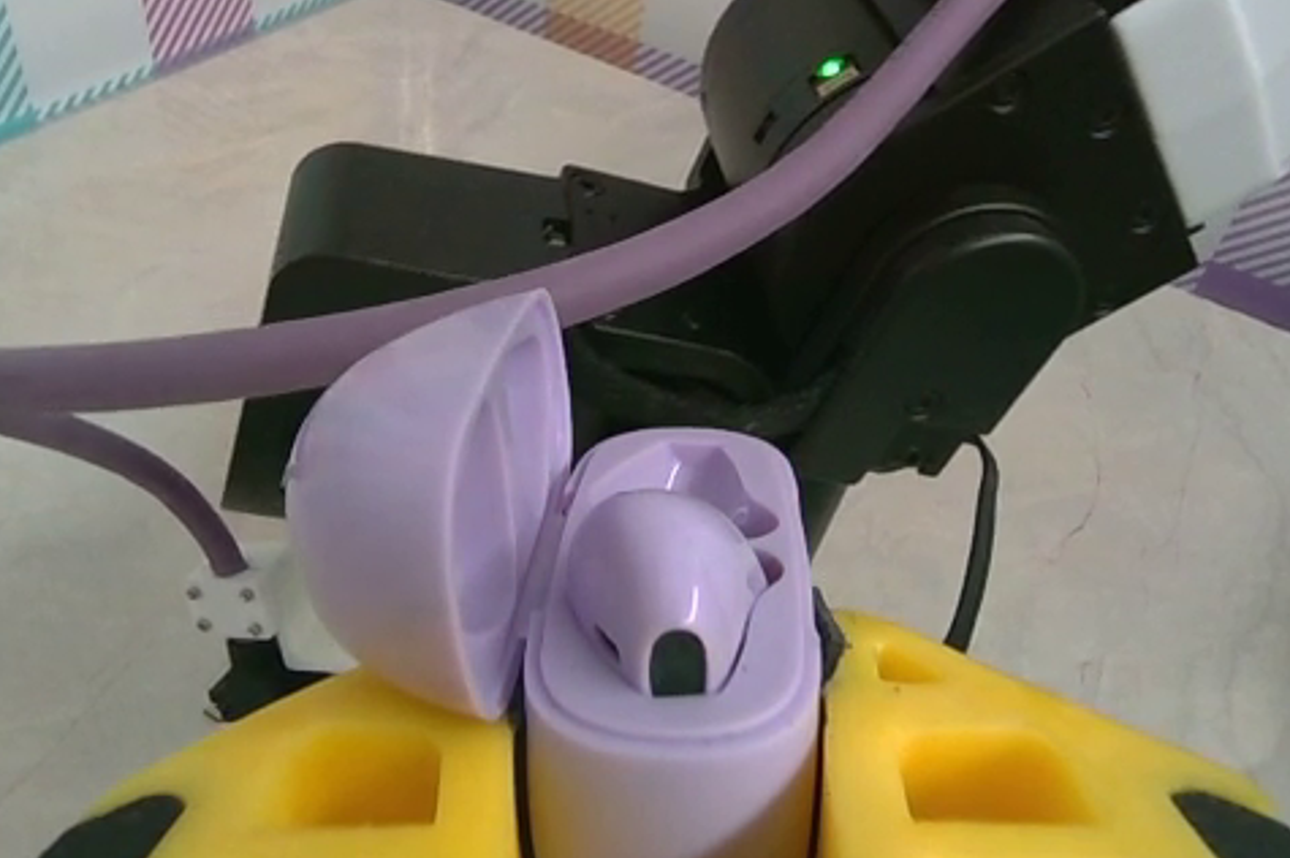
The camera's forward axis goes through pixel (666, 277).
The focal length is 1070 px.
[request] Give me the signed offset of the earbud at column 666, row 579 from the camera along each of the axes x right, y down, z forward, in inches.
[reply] (0.0, 0.8, 2.7)
